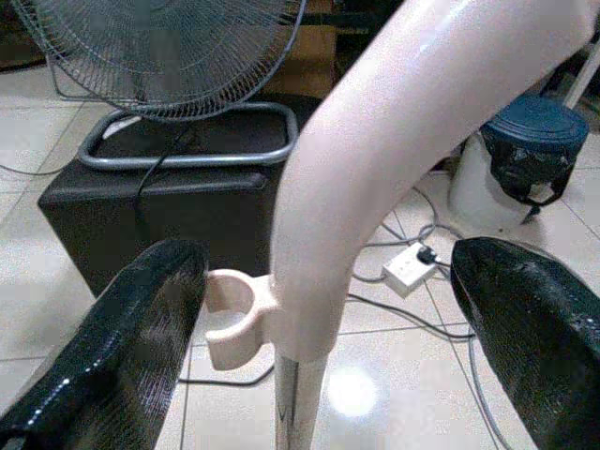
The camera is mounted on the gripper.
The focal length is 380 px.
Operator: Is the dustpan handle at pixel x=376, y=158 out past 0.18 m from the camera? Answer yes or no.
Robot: no
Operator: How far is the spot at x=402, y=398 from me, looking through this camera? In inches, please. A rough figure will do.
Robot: 28 in
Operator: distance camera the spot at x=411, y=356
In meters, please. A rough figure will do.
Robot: 0.77 m
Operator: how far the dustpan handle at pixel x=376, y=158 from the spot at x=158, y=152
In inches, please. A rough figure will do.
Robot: 27 in
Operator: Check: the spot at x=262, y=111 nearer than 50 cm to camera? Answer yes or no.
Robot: no
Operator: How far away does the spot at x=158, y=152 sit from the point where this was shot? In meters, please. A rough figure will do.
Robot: 0.69 m
